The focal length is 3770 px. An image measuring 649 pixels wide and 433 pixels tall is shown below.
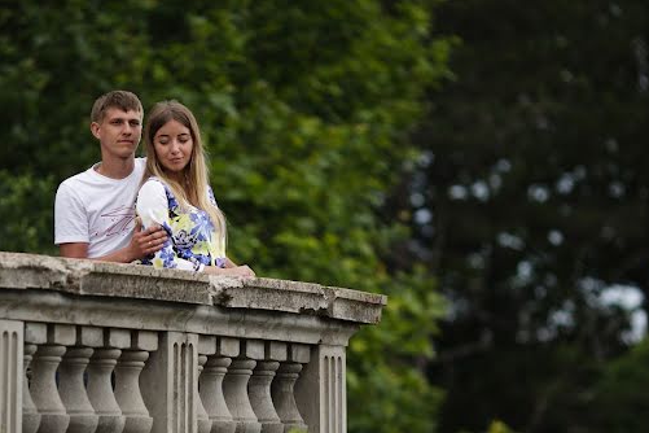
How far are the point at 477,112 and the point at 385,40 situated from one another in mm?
28546

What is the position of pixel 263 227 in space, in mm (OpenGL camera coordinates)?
(-598, -108, -37000)

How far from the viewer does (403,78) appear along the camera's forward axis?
144 feet

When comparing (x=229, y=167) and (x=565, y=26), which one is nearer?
(x=229, y=167)

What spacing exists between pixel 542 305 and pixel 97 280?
59435mm

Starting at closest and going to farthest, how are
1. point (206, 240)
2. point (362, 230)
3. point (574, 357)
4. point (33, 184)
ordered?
point (206, 240), point (33, 184), point (362, 230), point (574, 357)

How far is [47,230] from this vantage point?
3273 cm

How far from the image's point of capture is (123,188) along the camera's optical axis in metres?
17.2

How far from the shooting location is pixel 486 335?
74.5 m

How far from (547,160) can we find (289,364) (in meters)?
54.7

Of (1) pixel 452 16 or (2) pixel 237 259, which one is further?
(1) pixel 452 16

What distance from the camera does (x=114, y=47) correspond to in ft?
121

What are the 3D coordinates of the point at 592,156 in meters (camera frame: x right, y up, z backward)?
(5.03, 1.13, -70.83)

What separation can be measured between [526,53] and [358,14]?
30.7 metres

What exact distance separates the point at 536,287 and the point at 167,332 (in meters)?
59.2

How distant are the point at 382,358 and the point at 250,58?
11.7ft

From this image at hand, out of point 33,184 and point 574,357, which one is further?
point 574,357

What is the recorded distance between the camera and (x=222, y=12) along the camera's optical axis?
38129 mm

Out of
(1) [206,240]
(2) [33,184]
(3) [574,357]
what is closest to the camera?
(1) [206,240]

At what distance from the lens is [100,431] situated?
48.8 feet

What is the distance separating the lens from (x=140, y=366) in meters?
15.2

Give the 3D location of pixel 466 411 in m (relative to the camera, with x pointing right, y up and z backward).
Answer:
(2.72, -3.73, -72.04)

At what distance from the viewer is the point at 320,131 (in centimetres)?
3862
